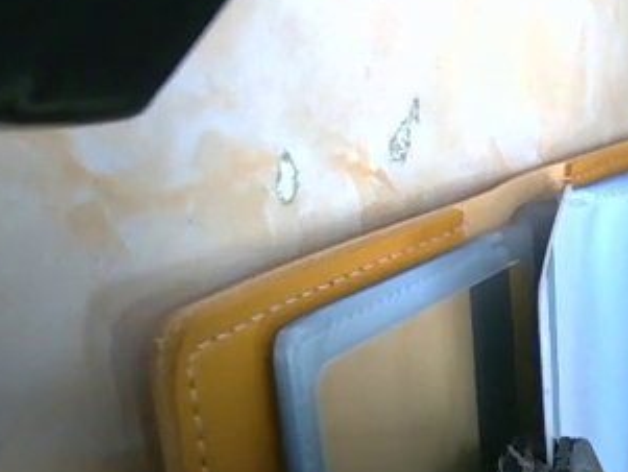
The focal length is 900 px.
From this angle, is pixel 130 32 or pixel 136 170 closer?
pixel 130 32

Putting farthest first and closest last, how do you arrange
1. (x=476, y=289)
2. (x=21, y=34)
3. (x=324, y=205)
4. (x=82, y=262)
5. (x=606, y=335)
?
1. (x=606, y=335)
2. (x=476, y=289)
3. (x=324, y=205)
4. (x=82, y=262)
5. (x=21, y=34)

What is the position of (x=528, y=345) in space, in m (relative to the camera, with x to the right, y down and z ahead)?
(0.038, 0.019, 0.157)

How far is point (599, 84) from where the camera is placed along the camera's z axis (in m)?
0.184

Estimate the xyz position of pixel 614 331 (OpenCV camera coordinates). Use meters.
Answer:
(0.061, 0.019, 0.178)

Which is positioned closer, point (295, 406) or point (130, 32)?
point (130, 32)

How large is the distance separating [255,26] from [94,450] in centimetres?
5.0

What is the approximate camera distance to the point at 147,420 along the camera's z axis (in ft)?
0.333

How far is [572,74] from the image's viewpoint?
0.175 m

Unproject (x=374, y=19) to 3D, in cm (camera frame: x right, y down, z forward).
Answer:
(0.9, -2.9, 12.7)

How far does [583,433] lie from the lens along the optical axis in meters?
0.169

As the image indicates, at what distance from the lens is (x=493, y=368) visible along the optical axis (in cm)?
14.8

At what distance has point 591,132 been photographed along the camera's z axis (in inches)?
7.23

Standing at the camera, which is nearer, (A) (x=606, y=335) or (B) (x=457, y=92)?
(B) (x=457, y=92)

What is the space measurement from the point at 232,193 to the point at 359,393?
0.031 meters

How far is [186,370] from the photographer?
9.8cm

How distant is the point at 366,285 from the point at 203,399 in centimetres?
3.1

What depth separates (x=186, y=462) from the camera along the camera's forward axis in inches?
3.88

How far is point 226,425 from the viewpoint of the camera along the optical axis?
102 mm

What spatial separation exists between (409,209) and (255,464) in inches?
1.88

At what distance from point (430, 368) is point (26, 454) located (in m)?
0.060

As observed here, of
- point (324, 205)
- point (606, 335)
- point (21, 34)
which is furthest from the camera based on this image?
point (606, 335)

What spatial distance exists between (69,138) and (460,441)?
7.7 centimetres
